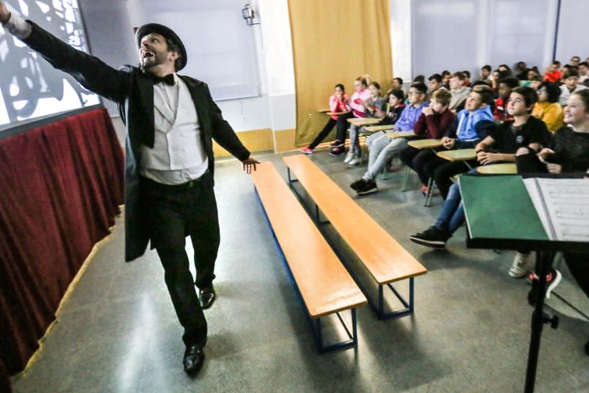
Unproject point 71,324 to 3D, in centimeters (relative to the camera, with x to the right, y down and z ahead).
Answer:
(-124, 71, 220)

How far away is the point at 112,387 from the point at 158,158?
105 centimetres

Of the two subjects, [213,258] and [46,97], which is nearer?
[213,258]

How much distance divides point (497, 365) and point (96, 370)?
1.85 metres

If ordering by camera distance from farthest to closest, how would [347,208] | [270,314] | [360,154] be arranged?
[360,154] > [347,208] > [270,314]

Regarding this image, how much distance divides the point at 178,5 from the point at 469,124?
4324 millimetres

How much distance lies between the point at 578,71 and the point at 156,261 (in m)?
6.84

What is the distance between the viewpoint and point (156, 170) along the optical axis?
5.38 ft

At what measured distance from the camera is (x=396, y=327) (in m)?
1.88

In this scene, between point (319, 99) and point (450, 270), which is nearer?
point (450, 270)

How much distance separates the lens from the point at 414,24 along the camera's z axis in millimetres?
5965

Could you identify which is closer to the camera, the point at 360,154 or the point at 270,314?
the point at 270,314

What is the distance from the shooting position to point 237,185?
4.44 metres

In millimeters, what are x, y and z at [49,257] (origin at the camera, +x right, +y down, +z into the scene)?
(-1438, 351, 2297)

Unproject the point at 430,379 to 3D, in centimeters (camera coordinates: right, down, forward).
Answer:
(58, 78, 156)

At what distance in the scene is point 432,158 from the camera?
330cm

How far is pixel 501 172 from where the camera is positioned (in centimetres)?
229

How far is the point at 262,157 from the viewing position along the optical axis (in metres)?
5.64

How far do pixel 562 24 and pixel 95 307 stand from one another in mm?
8652

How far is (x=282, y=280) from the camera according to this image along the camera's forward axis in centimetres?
242

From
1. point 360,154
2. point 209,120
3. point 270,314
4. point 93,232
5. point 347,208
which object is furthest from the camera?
point 360,154

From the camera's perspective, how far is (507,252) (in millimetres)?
2464

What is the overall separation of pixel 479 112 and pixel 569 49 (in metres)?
5.78
